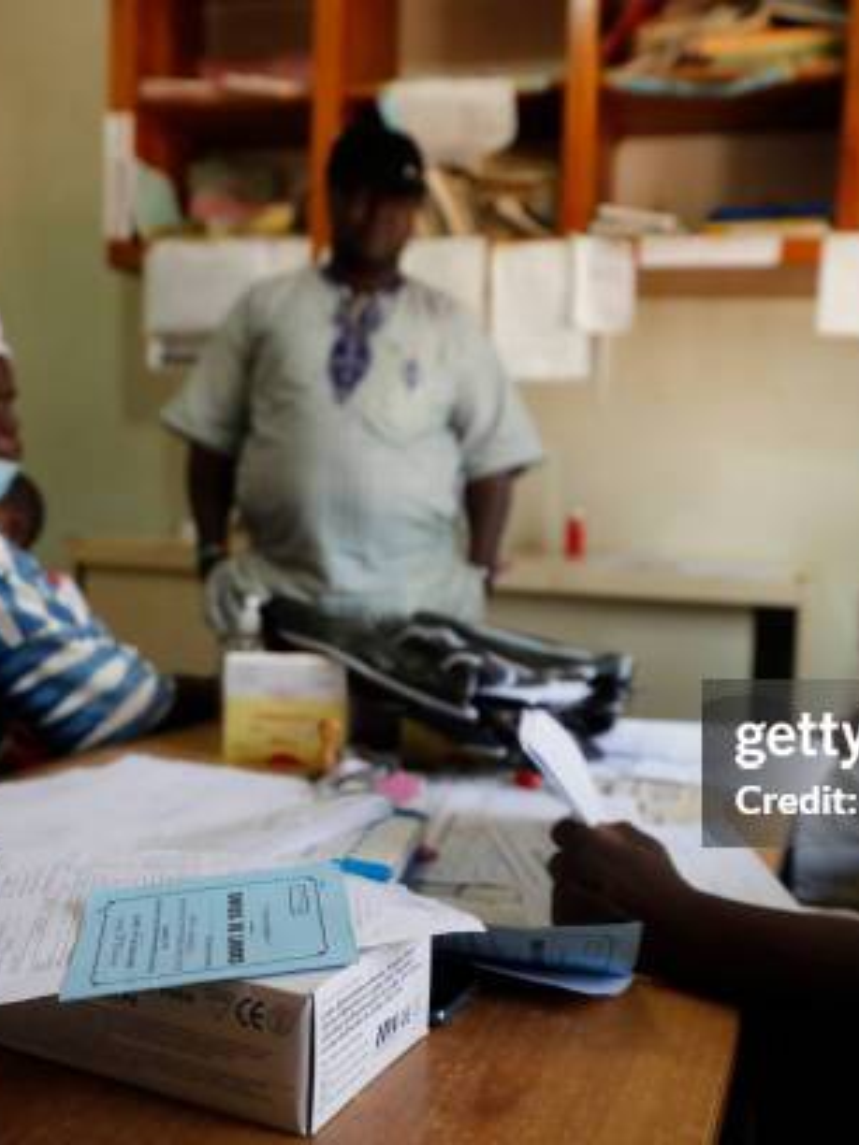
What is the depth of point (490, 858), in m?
0.849
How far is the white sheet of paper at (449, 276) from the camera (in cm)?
242.6
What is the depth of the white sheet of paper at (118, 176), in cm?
256.6
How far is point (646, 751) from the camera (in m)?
1.199
